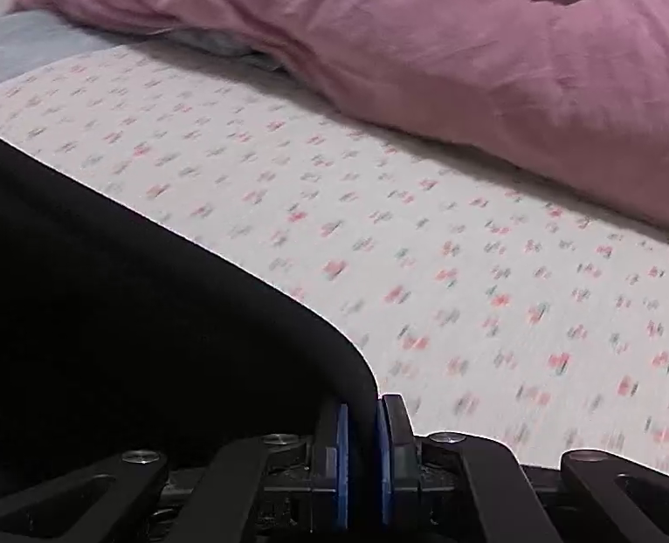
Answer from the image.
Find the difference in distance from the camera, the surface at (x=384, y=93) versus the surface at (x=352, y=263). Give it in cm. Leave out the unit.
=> 14.4
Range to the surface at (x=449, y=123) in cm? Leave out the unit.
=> 54.4
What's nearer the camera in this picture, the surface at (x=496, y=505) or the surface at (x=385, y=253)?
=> surface at (x=496, y=505)
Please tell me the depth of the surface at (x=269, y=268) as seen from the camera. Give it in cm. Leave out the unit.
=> 40.8
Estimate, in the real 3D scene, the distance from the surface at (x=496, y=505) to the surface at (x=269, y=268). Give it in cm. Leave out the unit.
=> 34.1
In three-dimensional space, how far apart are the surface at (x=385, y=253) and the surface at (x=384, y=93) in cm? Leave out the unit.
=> 19.8
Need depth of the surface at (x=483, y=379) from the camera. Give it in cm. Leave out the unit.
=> 34.8
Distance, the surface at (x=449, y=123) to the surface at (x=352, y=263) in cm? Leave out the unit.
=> 19.3
